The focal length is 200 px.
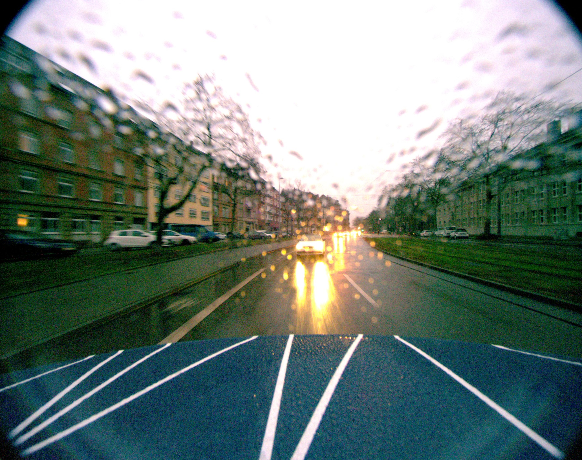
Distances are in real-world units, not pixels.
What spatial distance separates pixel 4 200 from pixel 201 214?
73.3 feet

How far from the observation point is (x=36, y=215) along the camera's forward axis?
17947 mm

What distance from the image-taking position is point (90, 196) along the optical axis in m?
21.5

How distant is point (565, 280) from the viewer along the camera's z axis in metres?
5.50

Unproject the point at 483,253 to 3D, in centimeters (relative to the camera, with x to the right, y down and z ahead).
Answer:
(1091, 119, 1166)

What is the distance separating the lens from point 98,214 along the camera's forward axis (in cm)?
2215

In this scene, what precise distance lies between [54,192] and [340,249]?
26667mm

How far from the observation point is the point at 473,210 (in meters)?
46.0

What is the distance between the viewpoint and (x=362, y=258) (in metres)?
11.8

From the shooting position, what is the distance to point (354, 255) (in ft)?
43.9

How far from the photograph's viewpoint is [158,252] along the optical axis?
11.2m

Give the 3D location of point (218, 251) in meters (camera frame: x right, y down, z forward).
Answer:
(-5.34, 1.39, 14.76)

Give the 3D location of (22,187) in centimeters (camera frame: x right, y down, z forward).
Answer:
(-2254, -376, 1706)

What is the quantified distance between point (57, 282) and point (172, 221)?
2769cm

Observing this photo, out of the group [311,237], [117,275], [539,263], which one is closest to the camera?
[117,275]

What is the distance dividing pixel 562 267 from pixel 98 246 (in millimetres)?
33148

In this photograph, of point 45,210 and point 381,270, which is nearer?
point 381,270

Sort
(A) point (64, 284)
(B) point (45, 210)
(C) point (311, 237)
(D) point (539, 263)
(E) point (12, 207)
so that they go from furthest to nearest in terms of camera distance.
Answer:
(B) point (45, 210) > (E) point (12, 207) > (C) point (311, 237) > (D) point (539, 263) > (A) point (64, 284)

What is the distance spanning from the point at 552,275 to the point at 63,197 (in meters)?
33.2

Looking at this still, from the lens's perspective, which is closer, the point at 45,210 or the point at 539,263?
the point at 539,263

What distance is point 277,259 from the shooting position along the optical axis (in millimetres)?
12781

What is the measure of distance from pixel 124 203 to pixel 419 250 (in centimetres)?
3131

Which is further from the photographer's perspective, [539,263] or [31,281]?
[539,263]
